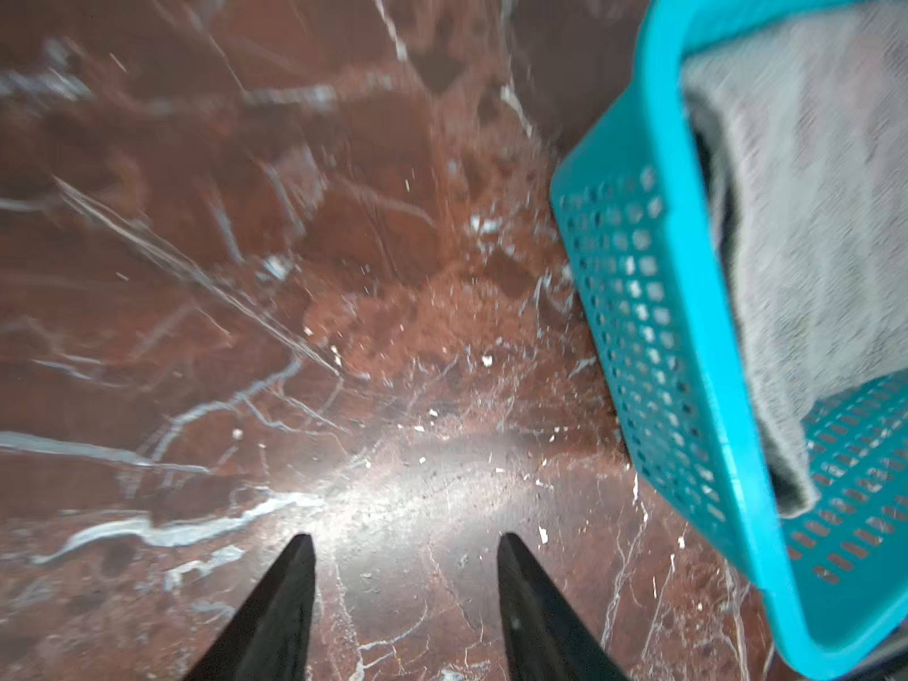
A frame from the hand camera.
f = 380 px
Counting only the direction the gripper points, the folded grey-taupe towel located at (836, 206) is ahead of the jaw tips by 147 millimeters.
Relative to where the gripper currently aims, the folded grey-taupe towel located at (836, 206) lies 232 millimeters to the right and 56 millimeters up.
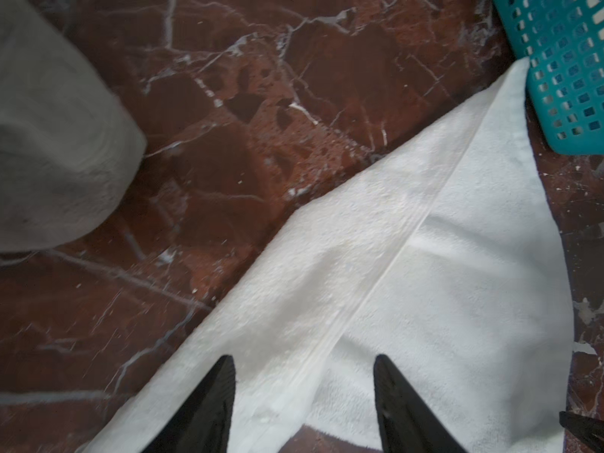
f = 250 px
Counting only the direction the gripper points, the grey towel located at (21, 137) is ahead of the jaw tips by 57 millimeters.
Relative to where the gripper currently aims, the grey towel located at (21, 137) lies 124 millimeters to the left and 70 millimeters up.
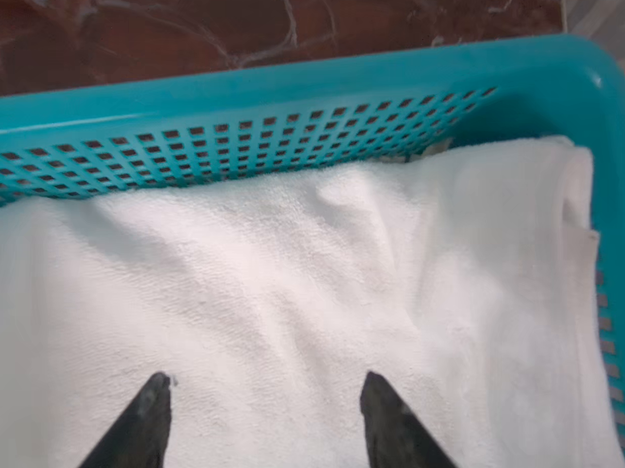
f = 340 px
Counting only the direction the gripper points, the teal basket located at (155, 108) is ahead of the jaw tips by 67 millimeters.
Relative to where the gripper currently aims, the teal basket located at (155, 108) lies 38 millimeters to the left and 56 millimeters up.
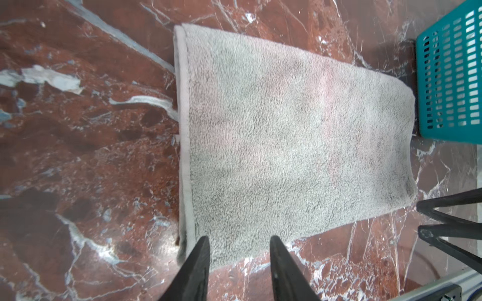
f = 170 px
Counting only the direction the gripper points, the grey towel located at (287, 130) is ahead of the jaw tips by 108 millimeters.
Relative to where the gripper currently aims, the grey towel located at (287, 130) lies 52 millimeters to the right and 24 millimeters up.
